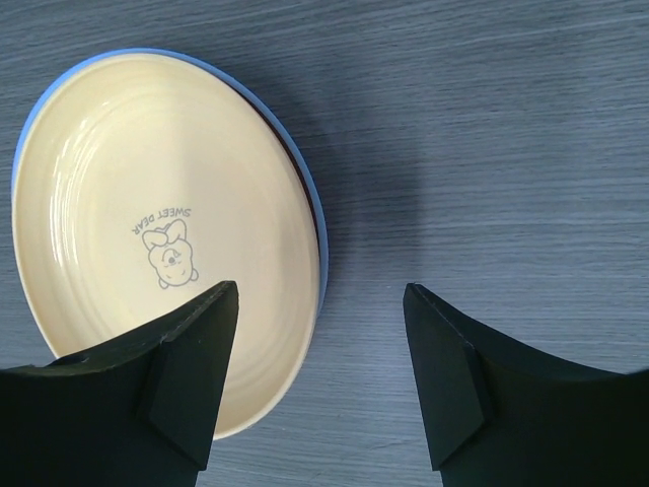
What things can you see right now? I can see a cream-yellow plate, a blue-rimmed dish under it, a grey wood-grain surface and my two black gripper fingers.
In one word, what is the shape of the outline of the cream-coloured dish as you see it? Oval
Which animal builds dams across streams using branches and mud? A beaver
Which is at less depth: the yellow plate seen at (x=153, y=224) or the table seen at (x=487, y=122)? the table
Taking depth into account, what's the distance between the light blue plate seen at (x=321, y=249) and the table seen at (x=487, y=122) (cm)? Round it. about 10 cm
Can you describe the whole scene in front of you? I'm looking down at a cream-yellow plate with a small bear drawing on it, stacked on top of something with a blue rim. They rest on a dark grey surface with a wood-grain pattern. My two black gripper fingers are visible at the bottom, with the left one overlapping the view of the plate.
